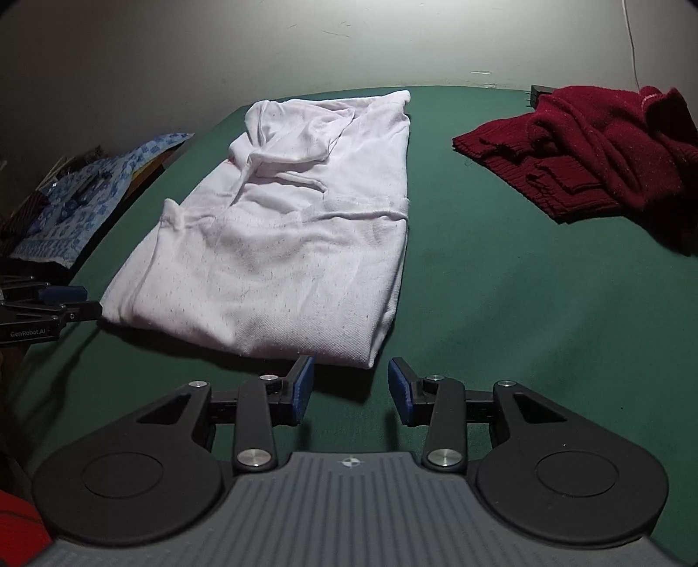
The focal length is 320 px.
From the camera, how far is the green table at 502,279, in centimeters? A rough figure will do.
approximately 22 centimeters
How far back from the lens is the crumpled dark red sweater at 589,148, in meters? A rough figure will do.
approximately 0.26 meters
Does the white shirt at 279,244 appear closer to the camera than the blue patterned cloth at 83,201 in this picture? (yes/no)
yes
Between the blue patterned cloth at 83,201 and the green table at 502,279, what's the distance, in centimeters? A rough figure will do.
approximately 81 centimeters
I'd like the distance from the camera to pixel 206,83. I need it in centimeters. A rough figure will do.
approximately 62 centimeters
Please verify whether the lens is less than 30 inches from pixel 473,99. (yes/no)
yes
